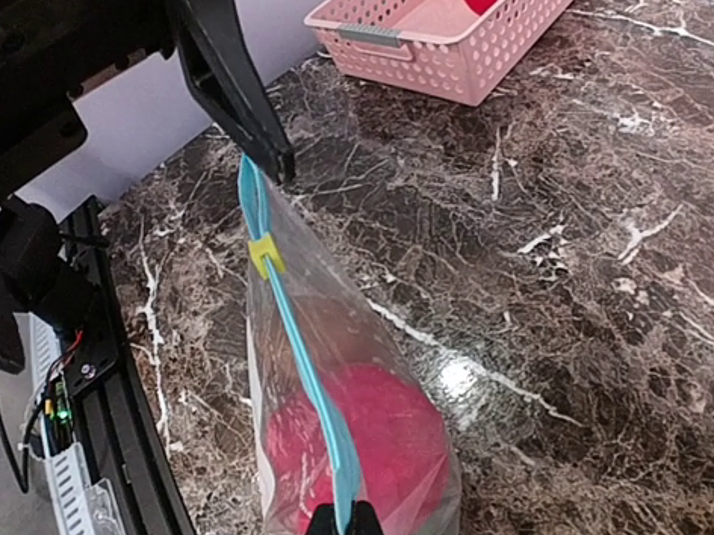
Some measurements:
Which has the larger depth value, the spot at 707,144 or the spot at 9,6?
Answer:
The spot at 707,144.
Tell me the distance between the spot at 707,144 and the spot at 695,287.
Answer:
13.7 centimeters.
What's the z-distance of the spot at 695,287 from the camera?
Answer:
28.7 centimeters.
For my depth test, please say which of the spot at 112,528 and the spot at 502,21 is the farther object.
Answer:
The spot at 502,21.
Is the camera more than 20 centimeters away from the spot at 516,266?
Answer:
Yes.
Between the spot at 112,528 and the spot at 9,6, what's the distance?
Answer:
36.6 centimeters.
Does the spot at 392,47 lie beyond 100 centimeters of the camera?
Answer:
No.
